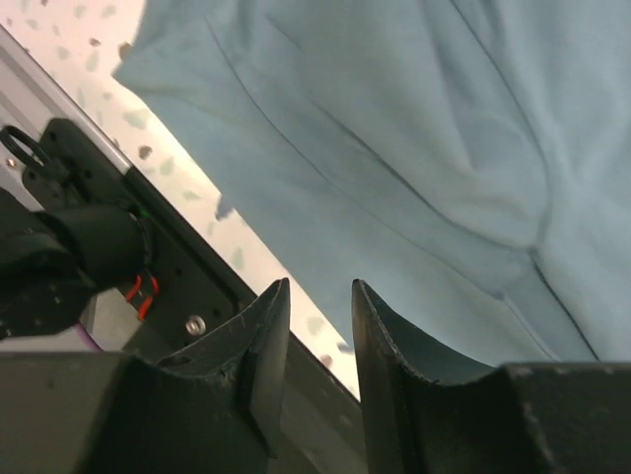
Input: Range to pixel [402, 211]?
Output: 23.3 cm.
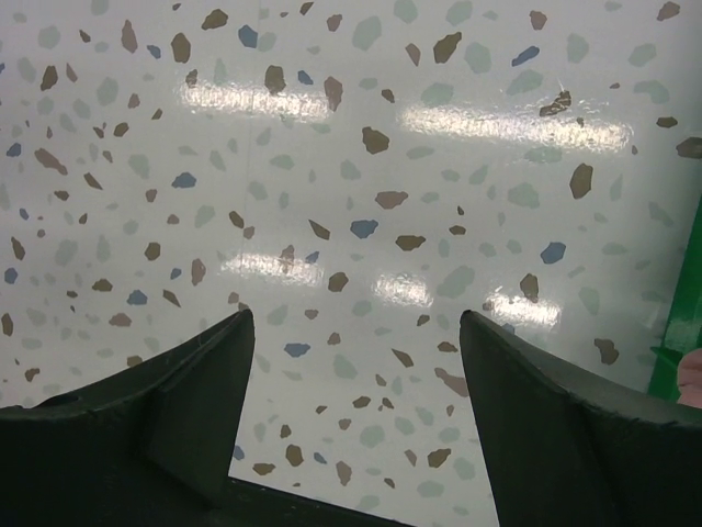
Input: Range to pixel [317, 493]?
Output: 33.9 cm.
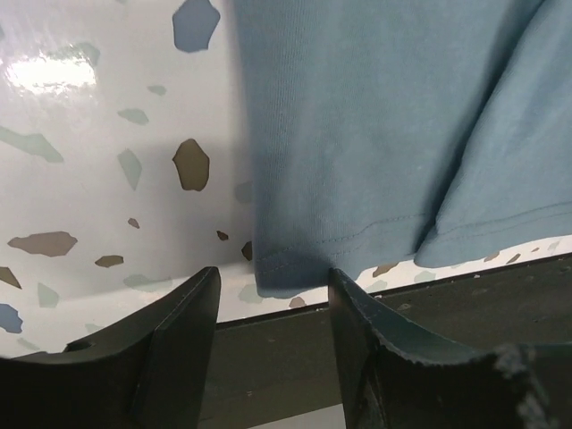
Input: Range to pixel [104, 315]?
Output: 15.4 cm.
